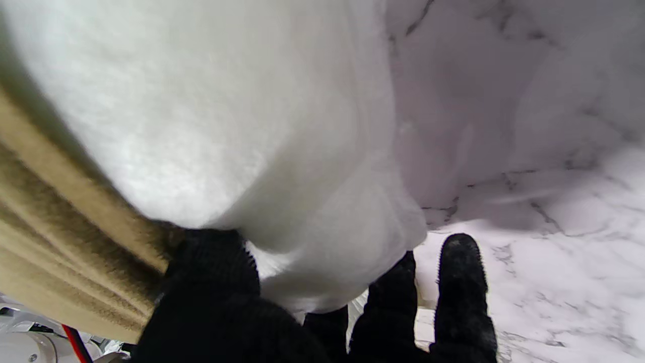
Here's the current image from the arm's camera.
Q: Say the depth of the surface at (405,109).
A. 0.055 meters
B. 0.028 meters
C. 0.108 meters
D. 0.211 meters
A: C
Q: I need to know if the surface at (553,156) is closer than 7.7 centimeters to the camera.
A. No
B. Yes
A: A
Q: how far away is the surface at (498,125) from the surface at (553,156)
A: 0.022 meters
